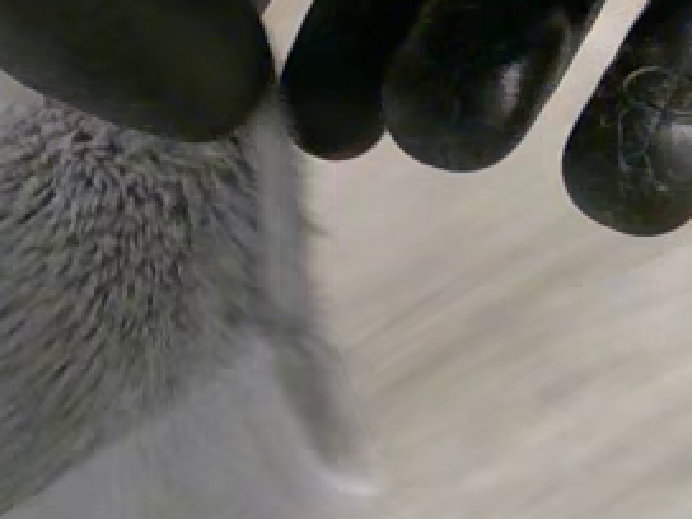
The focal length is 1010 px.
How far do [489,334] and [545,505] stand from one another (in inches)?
4.01

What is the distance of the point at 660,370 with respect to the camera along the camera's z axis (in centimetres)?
57.0

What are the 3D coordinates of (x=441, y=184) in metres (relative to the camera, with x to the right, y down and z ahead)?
(0.060, -0.047, 0.632)

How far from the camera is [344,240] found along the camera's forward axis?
634 millimetres

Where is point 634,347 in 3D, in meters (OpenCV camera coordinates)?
(0.165, 0.050, 0.577)

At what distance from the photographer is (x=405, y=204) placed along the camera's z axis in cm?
63.2

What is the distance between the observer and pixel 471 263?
0.61 meters

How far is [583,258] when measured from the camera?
0.60 meters

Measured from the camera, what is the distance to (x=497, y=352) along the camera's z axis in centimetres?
59.2

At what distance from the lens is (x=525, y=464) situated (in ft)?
1.87

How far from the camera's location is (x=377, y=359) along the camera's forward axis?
60.7 cm

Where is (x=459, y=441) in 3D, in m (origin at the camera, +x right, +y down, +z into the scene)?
(0.065, 0.105, 0.582)

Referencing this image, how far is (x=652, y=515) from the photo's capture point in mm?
548
